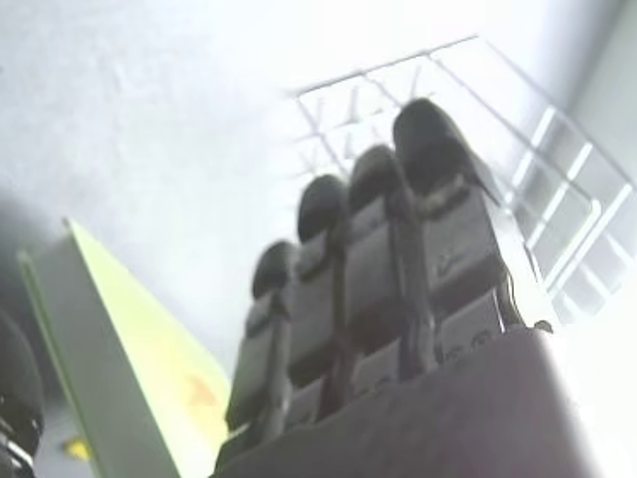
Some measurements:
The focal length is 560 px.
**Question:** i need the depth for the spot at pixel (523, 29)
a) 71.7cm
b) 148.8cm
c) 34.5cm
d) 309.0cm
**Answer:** c

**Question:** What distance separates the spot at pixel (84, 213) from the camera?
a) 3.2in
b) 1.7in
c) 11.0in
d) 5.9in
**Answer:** c

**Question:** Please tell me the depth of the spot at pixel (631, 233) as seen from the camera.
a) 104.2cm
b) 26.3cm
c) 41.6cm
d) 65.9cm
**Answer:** c

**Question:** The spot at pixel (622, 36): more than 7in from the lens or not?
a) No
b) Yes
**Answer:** b

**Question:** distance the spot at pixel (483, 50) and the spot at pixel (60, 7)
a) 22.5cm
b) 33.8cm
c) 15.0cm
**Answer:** a

